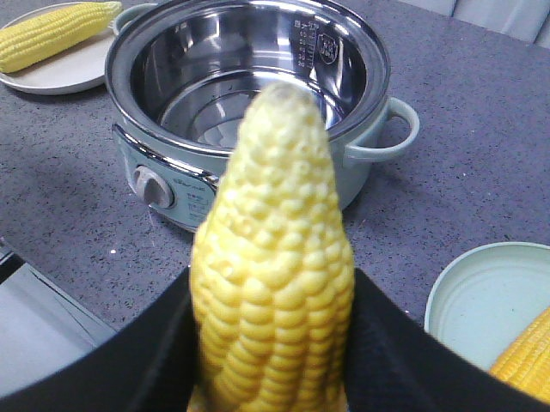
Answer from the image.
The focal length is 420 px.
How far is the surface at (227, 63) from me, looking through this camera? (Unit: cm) 46.2 centimetres
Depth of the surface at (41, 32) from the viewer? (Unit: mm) 536 millimetres
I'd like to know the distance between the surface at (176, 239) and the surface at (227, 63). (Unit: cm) 19.9 centimetres
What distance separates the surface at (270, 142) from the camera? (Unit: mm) 85 millimetres
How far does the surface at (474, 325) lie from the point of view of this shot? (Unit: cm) 34.1 centimetres
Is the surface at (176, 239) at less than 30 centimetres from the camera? No
